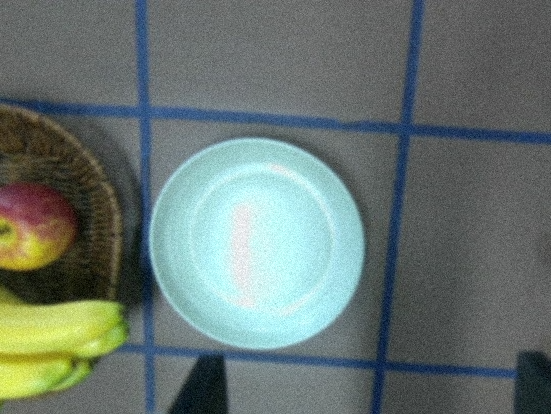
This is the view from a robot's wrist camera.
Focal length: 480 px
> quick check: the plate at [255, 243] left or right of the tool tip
left
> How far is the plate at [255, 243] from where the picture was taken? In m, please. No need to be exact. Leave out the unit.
0.46
